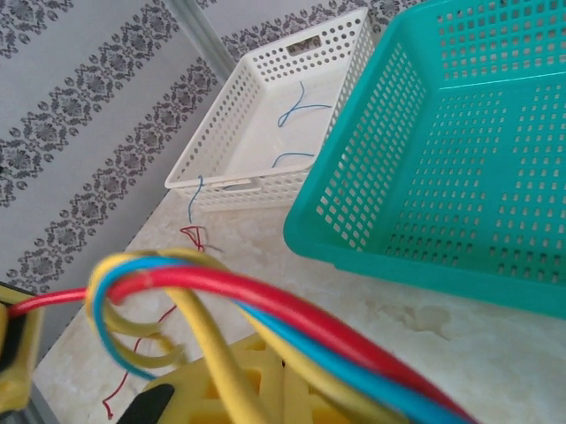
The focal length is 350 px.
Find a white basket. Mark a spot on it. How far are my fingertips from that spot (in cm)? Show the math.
Where the fingertips would meet: at (285, 347), depth ~ 9.3 cm
White basket: at (233, 150), depth ~ 62.0 cm
Forward = object depth - fingertip depth = 62.0 - 9.3 = 52.7 cm
Right of the fingertips ~ -9.0 cm
Down from the fingertips ~ -15.1 cm
Straight-line distance = sqrt(forward**2 + right**2 + down**2) = sqrt(52.7**2 + (-9.0)**2 + (-15.1)**2) = 55.6 cm
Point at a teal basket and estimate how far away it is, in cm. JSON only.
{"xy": [433, 190], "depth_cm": 36.6}
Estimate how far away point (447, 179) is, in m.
0.366
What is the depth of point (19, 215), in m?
0.548
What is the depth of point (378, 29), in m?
0.555
